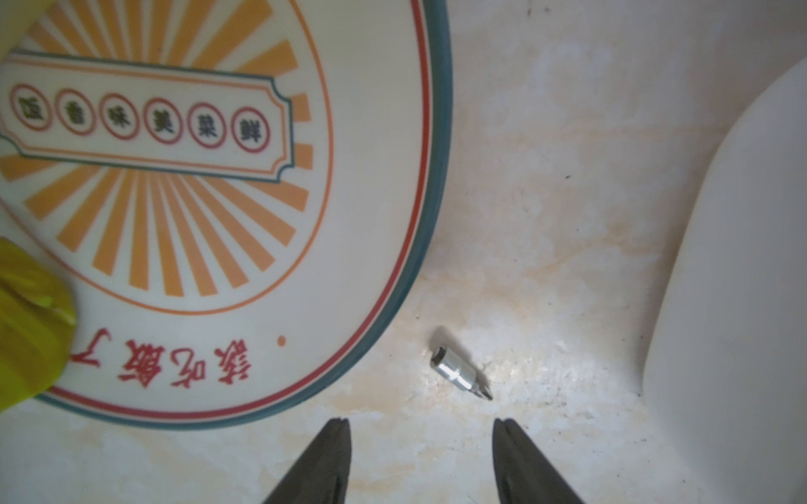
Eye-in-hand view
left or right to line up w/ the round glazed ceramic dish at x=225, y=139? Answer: Left.
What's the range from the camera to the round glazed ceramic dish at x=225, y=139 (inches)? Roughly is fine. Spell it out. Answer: Four inches.
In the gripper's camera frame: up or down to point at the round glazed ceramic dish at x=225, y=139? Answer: Up.
